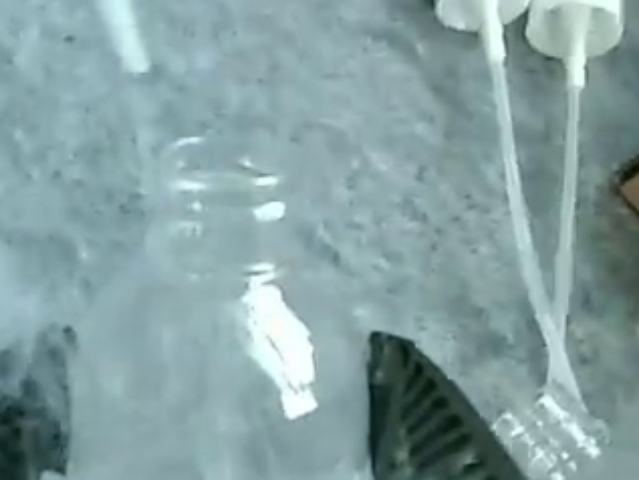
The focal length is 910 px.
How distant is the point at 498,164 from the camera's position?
0.744ft

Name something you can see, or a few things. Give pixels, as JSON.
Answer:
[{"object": "clear open-necked bottle", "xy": [218, 267]}]

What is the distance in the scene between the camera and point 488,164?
8.90 inches

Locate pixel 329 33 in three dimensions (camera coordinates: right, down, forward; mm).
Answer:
(3, -52, 227)

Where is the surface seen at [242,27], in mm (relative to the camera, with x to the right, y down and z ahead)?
(-19, -53, 221)

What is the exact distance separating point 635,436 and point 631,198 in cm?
5.6

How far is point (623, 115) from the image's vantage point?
0.796 feet

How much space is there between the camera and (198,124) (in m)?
0.21

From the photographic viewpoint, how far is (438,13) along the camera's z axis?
0.762ft

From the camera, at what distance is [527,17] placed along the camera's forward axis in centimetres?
24.4

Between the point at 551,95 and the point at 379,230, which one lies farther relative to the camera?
the point at 551,95

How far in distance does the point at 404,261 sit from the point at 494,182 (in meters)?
0.03

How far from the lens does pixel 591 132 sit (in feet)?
0.78

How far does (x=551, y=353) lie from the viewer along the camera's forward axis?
8.36 inches

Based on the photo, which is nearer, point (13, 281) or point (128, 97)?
point (13, 281)

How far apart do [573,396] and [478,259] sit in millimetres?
36

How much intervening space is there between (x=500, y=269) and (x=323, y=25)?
2.91 inches

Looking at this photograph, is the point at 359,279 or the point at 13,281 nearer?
the point at 13,281
